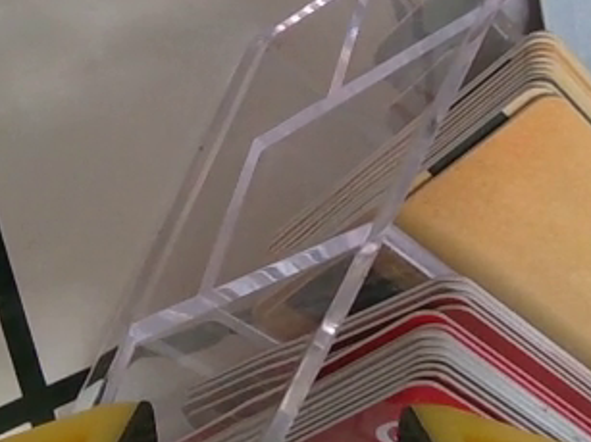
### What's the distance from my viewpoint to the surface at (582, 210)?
It's about 4.4 inches away.

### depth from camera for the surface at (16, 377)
4.5 inches, roughly.

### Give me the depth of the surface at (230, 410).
It's roughly 4.2 inches from the lens.

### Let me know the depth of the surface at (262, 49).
Looks like 5.8 inches.

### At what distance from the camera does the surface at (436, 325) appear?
The surface at (436, 325) sits about 3.9 inches away.

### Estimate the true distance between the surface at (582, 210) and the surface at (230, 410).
Around 2.3 inches, point to point.

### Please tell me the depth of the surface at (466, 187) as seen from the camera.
Estimated at 4.1 inches.

